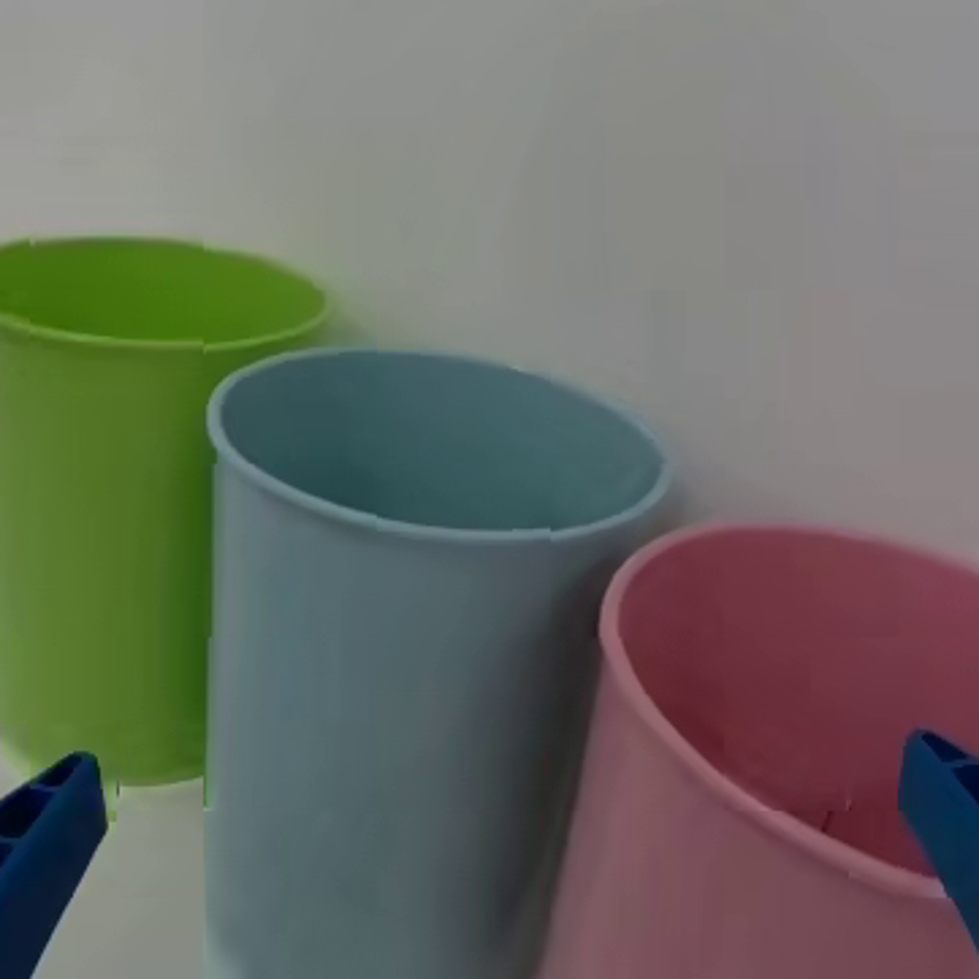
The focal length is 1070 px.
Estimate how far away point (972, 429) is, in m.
0.349
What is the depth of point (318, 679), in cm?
33.9
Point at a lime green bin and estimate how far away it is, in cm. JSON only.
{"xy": [85, 400], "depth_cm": 41.4}
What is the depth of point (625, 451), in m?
0.411
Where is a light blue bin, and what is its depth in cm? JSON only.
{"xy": [405, 654], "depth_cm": 32.8}
